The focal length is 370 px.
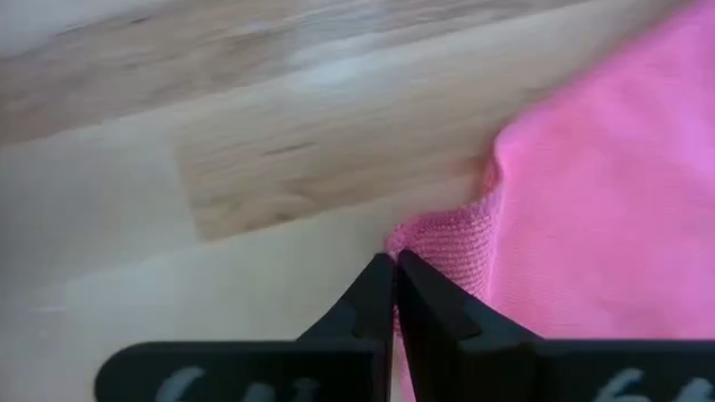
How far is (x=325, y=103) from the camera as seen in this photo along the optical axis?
0.370 ft

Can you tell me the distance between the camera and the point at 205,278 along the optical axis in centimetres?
11.7

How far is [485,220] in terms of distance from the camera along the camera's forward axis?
0.113m

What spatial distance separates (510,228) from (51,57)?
149 mm

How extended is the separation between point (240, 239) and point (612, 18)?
0.136m

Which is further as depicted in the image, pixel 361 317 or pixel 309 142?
pixel 309 142

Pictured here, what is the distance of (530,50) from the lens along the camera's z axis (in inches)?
4.49

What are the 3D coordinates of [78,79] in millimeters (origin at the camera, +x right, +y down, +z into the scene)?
(-83, -36, 108)

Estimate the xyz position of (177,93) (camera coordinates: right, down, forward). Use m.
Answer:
(-0.054, -0.032, 0.110)

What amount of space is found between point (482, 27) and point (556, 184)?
5.4 cm

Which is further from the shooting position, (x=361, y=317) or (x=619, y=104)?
(x=619, y=104)

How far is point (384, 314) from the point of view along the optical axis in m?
0.067

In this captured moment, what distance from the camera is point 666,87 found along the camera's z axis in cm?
11.5

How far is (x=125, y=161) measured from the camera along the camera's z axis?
11.2 cm

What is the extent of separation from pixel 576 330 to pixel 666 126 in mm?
72

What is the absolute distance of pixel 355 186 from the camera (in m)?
0.116

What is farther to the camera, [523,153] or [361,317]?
[523,153]

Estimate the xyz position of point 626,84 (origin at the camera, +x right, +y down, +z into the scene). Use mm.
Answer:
(85, -37, 114)

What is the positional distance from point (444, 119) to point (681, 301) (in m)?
0.103

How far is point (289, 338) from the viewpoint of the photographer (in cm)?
12.1
